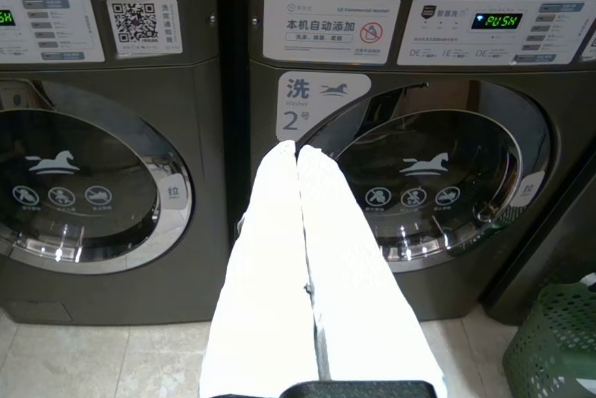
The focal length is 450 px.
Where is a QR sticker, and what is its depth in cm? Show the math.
Pixel: (144, 18)
Endpoints: (112, 27), (179, 26)
Size in the image = sqrt((179 - 112)^2 + (27 - 26)^2) = 67 px
True size ≈ 9.9 cm
Depth = focal length * true size / size in the image = 450 * 9.9 / 67 = 66.5 cm
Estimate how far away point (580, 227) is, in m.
1.02
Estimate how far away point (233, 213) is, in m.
1.05
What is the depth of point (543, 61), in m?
0.71
